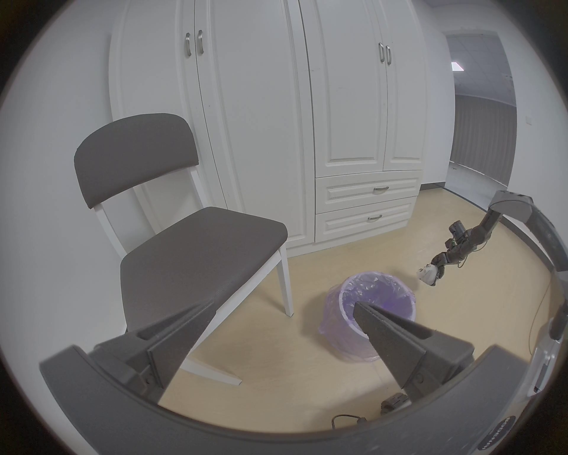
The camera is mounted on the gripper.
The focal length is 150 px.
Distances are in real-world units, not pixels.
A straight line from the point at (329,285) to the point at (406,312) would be 397 millimeters long.
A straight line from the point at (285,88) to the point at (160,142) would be 465 millimeters long.
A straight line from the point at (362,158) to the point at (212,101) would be 676 millimeters long.
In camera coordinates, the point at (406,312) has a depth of 323 millimeters.
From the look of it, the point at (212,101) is 412 millimeters from the camera.
